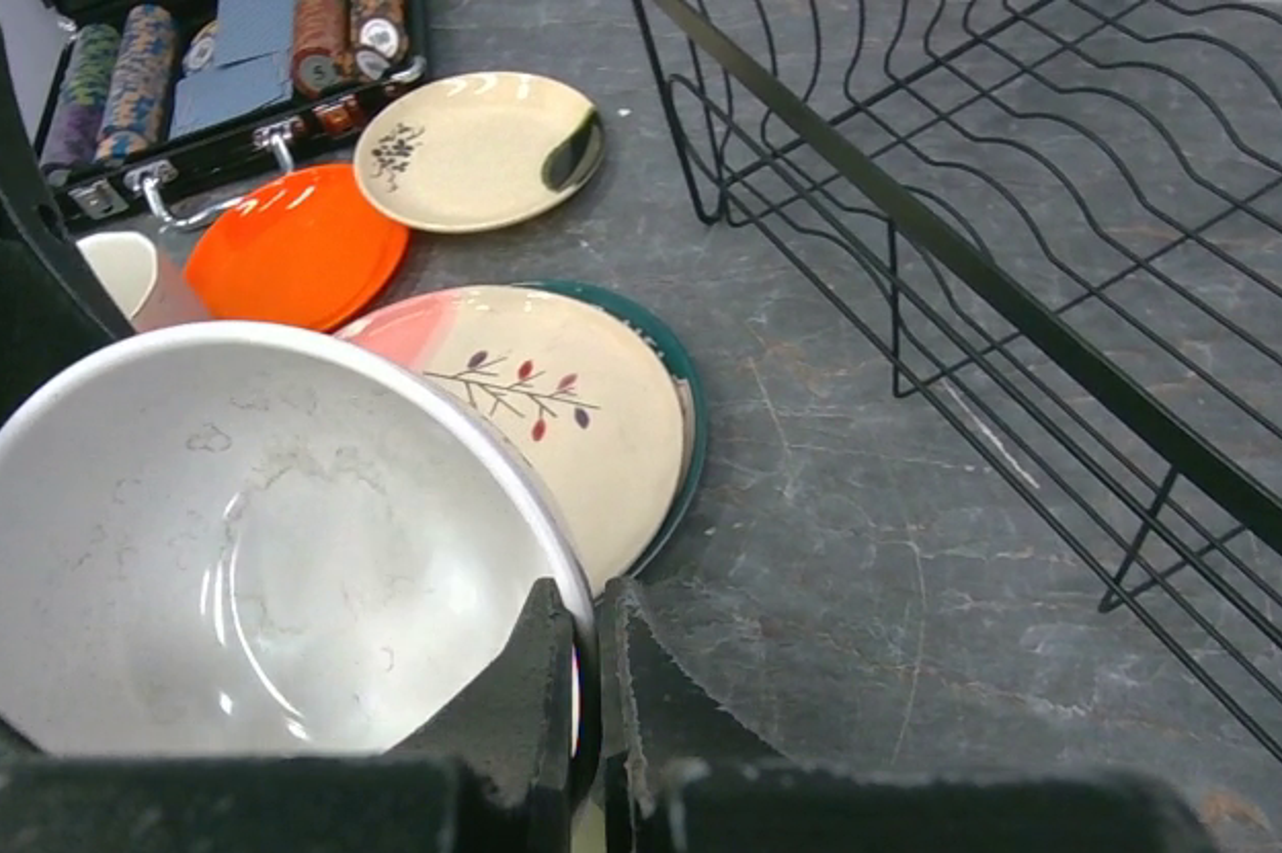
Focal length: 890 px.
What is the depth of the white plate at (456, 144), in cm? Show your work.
True size ≈ 13.2 cm
Opposite edges: (355, 169), (570, 139)
Size in the image = √((570 − 355)² + (169 − 139)²) = 217 px
Depth = focal length × true size ÷ size in the image = 890 × 13.2 ÷ 217 = 54.1 cm
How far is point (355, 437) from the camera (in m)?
0.157
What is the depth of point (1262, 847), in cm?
28.9
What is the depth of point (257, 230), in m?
0.556
